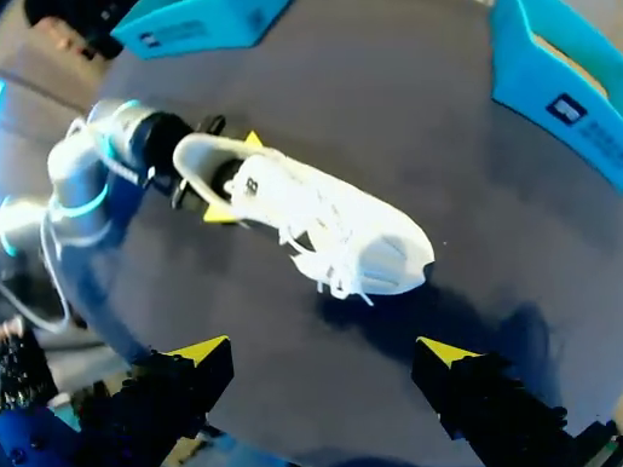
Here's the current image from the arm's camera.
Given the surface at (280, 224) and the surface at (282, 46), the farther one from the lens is the surface at (282, 46).
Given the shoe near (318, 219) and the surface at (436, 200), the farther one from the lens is the surface at (436, 200).
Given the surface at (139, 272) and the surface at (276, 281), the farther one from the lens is the surface at (139, 272).
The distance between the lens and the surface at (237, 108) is 0.35 meters.
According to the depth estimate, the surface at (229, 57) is 0.37 meters from the camera.
